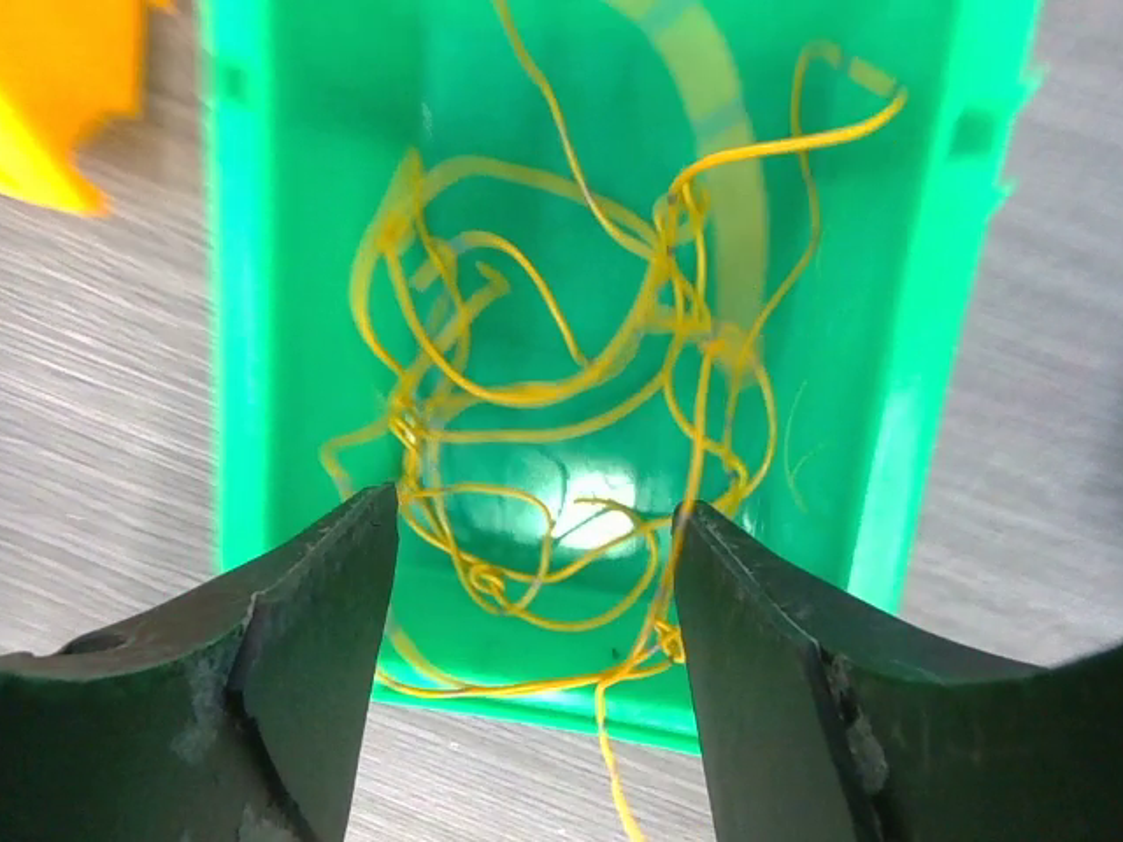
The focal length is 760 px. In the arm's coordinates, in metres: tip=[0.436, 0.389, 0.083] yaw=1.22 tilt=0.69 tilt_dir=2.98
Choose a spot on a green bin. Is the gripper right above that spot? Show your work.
Green bin: pixel (358, 79)
Where the gripper would land: (568, 442)
Offset right in the picture ≈ -0.039 m
Offset up in the picture ≈ 0.084 m
Picture right, in the arm's axes = (cos(yaw), sin(yaw)) = (cos(1.22), sin(1.22)) = (0.344, 0.939)
Picture up, in the arm's axes = (-sin(yaw), cos(yaw)) = (-0.939, 0.344)
Move = offset right · picture right + offset up · picture up = -0.039 · (0.344, 0.939) + 0.084 · (-0.939, 0.344) = (-0.092, -0.008) m
New position = tip + move = (0.436, 0.389) + (-0.092, -0.008) = (0.344, 0.381) m
Length of the move = √((-0.092)² + (-0.008)²) = 0.092 m
Lined up (within 0.02 m)? 0.092 ≥ 0.02, so no
